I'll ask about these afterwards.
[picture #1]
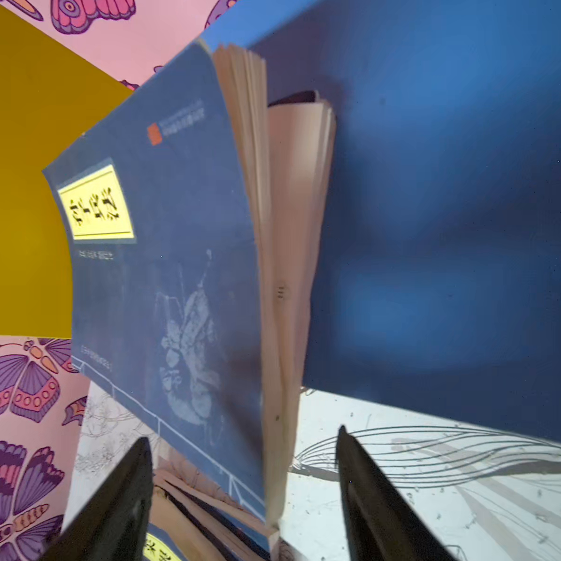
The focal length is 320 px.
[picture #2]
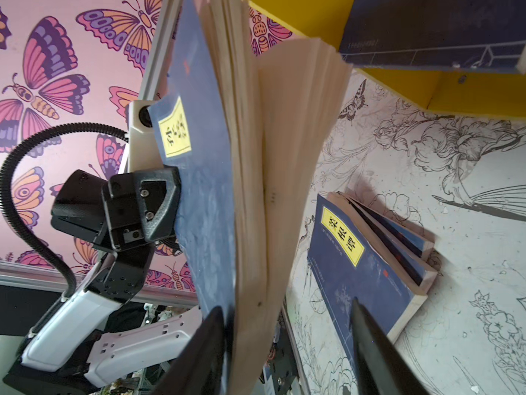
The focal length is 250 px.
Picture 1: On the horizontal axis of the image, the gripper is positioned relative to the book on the right.
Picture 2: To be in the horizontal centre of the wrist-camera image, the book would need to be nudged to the left.
